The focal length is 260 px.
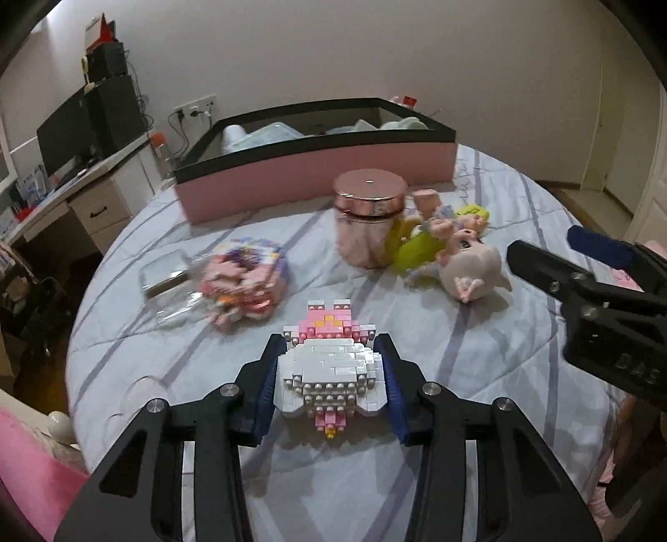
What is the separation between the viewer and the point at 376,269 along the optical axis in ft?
0.540

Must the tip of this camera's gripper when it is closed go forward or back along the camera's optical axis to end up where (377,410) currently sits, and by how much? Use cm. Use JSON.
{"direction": "back", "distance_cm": 4.9}

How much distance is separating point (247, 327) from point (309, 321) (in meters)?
0.047

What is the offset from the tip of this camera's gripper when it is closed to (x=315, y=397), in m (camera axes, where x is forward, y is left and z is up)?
(-0.045, 0.004, -0.010)

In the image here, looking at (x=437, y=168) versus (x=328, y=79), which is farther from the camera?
(x=328, y=79)

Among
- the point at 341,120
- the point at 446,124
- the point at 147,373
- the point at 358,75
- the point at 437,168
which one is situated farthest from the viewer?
the point at 446,124

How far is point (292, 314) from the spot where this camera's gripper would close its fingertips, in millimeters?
26

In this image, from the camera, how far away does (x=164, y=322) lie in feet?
0.467

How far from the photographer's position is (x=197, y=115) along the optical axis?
101.4 centimetres

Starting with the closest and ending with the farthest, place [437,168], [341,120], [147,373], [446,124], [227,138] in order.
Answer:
[147,373] → [437,168] → [227,138] → [341,120] → [446,124]

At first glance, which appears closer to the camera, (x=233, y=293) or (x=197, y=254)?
(x=233, y=293)

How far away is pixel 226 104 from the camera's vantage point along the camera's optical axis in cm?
102.5

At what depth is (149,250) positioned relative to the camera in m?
0.202

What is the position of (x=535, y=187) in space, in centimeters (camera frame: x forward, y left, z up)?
(23.5, -26.8, 11.2)

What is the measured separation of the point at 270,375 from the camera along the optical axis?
3.45 inches

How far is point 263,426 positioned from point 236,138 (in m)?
0.296

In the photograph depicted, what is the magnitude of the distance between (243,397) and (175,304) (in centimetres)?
11.2

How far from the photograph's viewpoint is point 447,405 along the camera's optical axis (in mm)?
66

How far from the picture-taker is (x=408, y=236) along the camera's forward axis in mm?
159

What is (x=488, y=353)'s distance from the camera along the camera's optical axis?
0.112 metres

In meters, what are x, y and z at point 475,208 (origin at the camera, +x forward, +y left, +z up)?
(0.188, -0.126, 0.056)

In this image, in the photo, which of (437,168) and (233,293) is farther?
(437,168)

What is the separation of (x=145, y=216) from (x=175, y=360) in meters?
0.220

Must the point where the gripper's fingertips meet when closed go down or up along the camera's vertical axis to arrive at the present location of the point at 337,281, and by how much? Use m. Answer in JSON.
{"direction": "up", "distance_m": 0.031}

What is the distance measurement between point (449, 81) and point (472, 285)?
1.630m

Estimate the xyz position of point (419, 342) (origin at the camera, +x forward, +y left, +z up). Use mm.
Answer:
(124, -47, -35)

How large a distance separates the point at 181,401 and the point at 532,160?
2535 millimetres
